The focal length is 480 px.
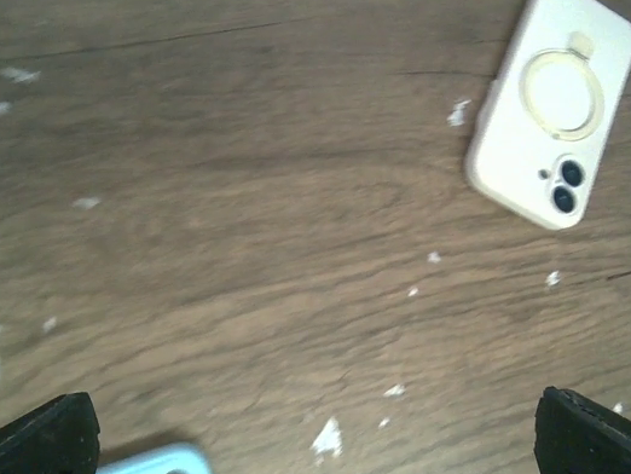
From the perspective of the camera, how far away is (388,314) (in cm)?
25.4

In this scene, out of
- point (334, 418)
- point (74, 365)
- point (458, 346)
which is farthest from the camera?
point (458, 346)

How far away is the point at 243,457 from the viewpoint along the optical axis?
22.8 centimetres

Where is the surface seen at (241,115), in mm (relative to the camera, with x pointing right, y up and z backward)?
(-39, 64, -253)

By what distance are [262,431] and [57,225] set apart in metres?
0.141

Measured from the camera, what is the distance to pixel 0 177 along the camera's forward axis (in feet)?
0.729

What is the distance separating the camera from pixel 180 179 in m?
0.241

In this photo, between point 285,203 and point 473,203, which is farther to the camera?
point 473,203

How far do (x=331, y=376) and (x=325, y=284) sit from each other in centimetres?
4.7

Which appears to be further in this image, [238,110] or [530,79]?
[530,79]

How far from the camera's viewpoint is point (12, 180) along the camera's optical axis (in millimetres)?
223

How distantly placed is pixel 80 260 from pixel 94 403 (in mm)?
67

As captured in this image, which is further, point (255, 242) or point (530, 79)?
point (530, 79)

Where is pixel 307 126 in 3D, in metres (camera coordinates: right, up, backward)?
(-0.004, 0.060, -0.260)

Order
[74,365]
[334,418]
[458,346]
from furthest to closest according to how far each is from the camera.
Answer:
[458,346] > [334,418] > [74,365]

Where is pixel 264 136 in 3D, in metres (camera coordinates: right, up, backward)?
(-0.027, 0.054, -0.254)

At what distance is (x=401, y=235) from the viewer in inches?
10.34

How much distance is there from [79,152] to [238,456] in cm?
16.8

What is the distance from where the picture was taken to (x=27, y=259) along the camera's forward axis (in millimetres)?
220

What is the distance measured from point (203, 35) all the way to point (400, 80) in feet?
0.370

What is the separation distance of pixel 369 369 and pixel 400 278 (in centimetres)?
5.1

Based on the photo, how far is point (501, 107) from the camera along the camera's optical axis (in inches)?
10.78

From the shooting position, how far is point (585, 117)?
0.939ft
